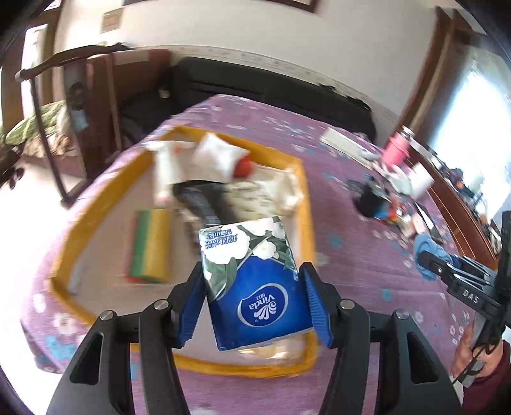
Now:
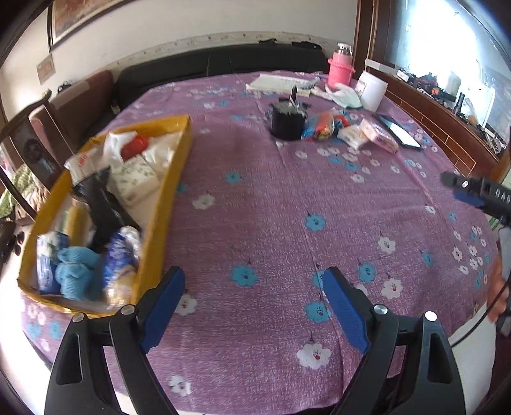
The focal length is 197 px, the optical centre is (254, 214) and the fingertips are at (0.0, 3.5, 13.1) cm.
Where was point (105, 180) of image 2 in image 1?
[220, 197]
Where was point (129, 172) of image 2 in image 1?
[247, 199]
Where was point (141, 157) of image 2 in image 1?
[254, 184]
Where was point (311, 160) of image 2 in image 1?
[382, 241]
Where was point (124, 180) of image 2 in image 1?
[246, 208]
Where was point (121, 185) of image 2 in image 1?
[241, 213]
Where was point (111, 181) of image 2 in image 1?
[222, 201]
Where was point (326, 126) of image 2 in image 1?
[396, 215]
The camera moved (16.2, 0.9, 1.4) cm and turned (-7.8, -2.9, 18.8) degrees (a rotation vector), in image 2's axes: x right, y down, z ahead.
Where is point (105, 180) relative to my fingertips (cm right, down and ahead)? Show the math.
Match in image 1: (220, 197)
Lens distortion: too large to triangulate
Depth by eye ≈ 20.2 cm
Right of the camera ≈ -19.8 cm
Down from the camera ≈ -4.6 cm
From the fingertips = (right, down, depth) − fingertips = (-19.8, -4.6, 20.2) − (0.0, 3.5, 13.1) = (-19.8, -8.1, 7.1) cm
Between the fingers? no
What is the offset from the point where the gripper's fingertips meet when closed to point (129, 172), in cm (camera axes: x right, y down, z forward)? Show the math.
Match in image 1: (247, 199)
Lens distortion: too large to triangulate
Depth by eye ≈ 21.9 cm
Right of the camera ≈ -16.7 cm
Down from the camera ≈ -5.6 cm
From the fingertips = (right, down, depth) − fingertips = (-16.7, -5.6, 21.9) − (0.0, 3.5, 13.1) = (-16.7, -9.1, 8.8) cm
Between the fingers? no
